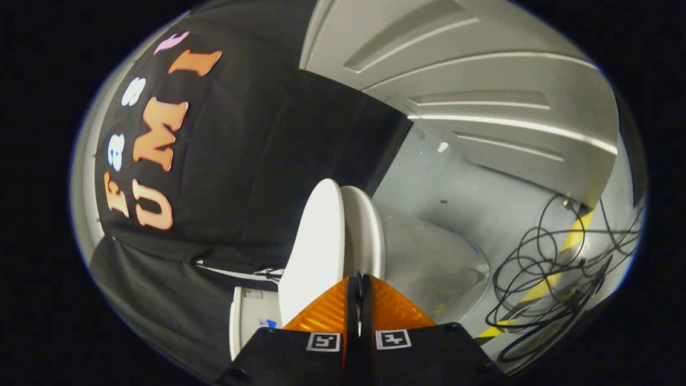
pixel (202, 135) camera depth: 71.7 cm
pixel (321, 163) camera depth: 99.9 cm
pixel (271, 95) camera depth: 73.3 cm
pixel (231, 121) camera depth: 73.6 cm
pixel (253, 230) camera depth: 110.3 cm
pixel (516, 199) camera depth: 30.3 cm
